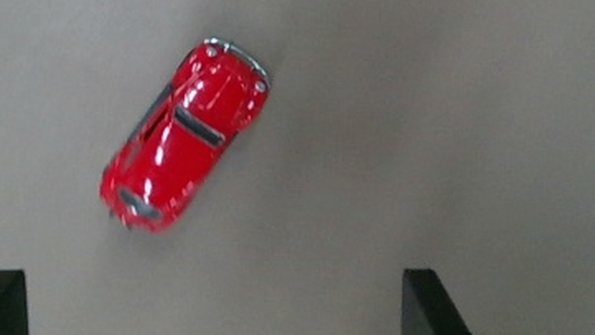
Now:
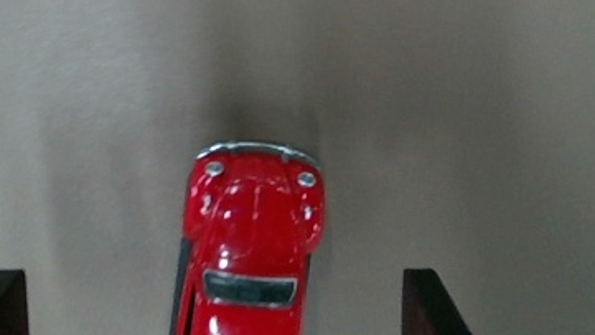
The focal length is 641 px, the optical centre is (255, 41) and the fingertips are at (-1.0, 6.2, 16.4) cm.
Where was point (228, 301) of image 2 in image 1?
[183, 127]
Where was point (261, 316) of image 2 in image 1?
[196, 145]
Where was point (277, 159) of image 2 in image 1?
[249, 67]
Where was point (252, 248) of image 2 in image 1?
[210, 106]
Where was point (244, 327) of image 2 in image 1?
[182, 147]
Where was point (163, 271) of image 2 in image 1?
[149, 93]
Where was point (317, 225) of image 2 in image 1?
[250, 116]
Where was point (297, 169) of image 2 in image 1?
[257, 78]
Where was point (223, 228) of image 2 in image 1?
[198, 87]
